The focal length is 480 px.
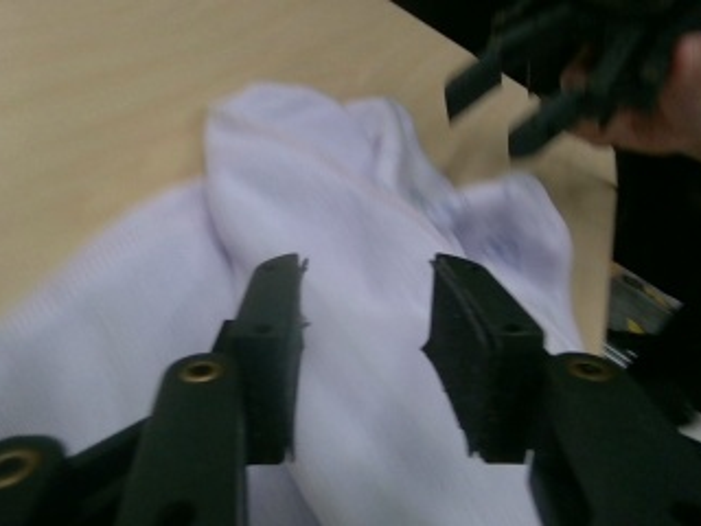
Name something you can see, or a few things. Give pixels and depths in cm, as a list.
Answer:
- cloth (351, 272): 21.6 cm

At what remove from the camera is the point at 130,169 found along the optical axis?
0.225 metres

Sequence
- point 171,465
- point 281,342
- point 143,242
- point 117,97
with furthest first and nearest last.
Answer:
1. point 117,97
2. point 143,242
3. point 281,342
4. point 171,465

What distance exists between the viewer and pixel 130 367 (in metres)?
0.170

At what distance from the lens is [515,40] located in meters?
0.266

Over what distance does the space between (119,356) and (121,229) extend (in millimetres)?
59

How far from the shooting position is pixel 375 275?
0.721 ft

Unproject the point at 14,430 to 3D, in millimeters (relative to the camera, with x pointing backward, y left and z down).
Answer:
(-143, 106, 53)

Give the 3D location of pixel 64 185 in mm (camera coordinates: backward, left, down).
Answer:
(-205, 128, -35)

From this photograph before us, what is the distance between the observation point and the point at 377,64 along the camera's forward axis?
16.47 inches

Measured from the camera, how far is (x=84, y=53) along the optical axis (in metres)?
0.266

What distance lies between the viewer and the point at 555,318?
27.6 cm

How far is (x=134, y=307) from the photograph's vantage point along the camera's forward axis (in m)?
0.183

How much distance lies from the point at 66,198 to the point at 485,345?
0.643 feet

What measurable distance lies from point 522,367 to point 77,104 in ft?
0.838

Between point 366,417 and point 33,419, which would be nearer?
point 33,419

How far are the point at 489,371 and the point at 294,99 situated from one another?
0.878 feet

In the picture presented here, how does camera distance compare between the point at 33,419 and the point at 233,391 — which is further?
the point at 33,419
